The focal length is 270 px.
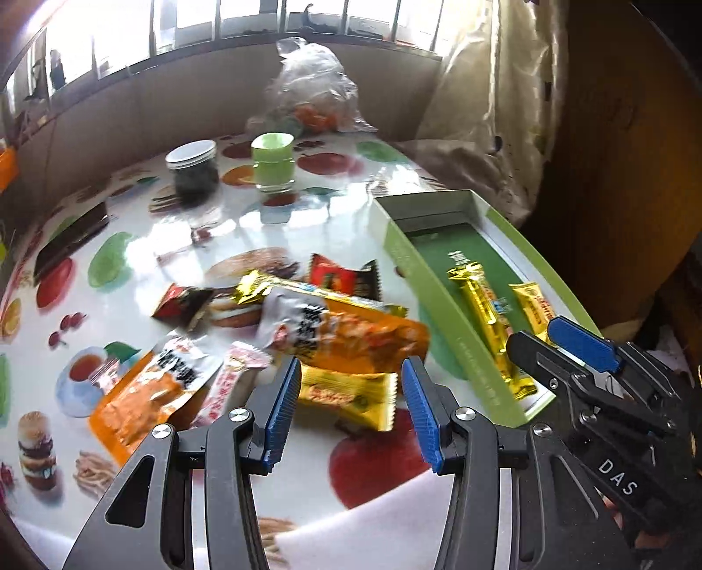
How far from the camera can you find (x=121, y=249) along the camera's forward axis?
231mm

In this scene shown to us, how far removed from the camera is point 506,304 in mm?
230

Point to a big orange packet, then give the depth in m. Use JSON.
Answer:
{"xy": [351, 338], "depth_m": 0.179}

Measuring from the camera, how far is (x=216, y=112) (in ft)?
1.36

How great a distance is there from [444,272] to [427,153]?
0.48m

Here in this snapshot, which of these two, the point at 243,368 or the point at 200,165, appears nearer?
the point at 243,368

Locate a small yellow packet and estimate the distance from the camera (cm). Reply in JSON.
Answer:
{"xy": [347, 395], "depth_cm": 15.7}

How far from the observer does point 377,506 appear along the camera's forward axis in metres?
0.13

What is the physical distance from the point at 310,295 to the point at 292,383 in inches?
3.77

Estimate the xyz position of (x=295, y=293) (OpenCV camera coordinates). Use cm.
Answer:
(-3.8, -0.1, 19.1)

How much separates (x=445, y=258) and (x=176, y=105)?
1.882 feet

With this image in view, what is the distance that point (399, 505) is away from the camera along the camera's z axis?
0.416ft

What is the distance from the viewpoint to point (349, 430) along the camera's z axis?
0.16 meters

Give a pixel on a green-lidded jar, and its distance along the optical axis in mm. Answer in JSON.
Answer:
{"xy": [272, 162], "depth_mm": 282}

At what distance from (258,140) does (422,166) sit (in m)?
0.45

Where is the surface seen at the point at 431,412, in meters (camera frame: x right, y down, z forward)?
(0.027, 0.038, 0.078)

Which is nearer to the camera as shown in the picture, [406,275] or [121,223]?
[406,275]

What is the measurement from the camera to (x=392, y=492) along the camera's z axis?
132 mm

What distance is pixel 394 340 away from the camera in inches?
7.07

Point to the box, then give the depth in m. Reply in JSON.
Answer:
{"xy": [439, 302], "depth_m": 0.200}

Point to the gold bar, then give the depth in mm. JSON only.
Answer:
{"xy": [487, 307], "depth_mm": 200}

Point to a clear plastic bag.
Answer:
(312,96)
